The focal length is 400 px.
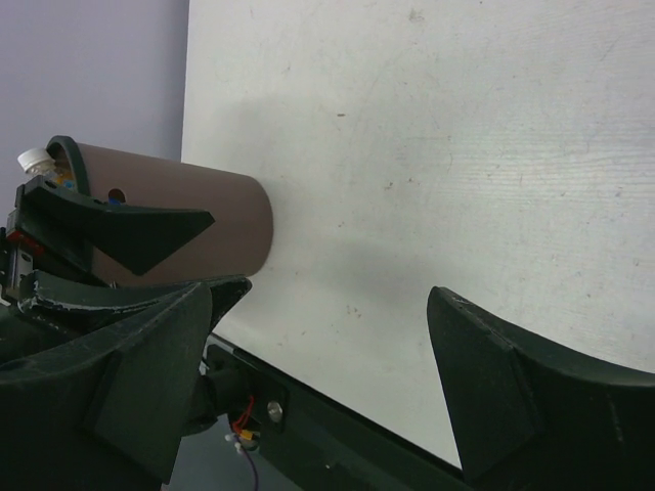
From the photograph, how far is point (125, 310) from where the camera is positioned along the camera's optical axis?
21.1 cm

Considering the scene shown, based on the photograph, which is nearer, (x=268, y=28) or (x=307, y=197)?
(x=307, y=197)

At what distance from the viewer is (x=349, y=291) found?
0.477 meters

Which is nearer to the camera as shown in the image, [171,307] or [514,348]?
[514,348]

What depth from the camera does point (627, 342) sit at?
0.293 meters

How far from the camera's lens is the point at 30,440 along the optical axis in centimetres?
6.0

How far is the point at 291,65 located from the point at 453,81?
0.245 m

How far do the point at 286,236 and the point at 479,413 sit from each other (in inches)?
18.30

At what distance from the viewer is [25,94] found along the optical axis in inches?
23.81

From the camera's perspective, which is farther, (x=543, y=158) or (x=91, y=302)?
(x=543, y=158)

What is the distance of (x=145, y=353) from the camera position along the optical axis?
0.320 feet

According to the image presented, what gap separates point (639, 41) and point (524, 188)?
12.5 cm

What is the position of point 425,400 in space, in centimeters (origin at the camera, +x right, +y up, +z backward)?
(10.2, -16.0, -41.0)

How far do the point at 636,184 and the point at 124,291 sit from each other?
34.9 cm

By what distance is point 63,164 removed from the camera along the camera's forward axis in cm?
46.2

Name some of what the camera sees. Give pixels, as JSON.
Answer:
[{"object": "bin", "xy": [220, 220]}]

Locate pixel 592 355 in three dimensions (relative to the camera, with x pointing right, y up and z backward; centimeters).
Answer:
(20.7, -8.6, -30.9)

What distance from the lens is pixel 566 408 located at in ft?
0.209
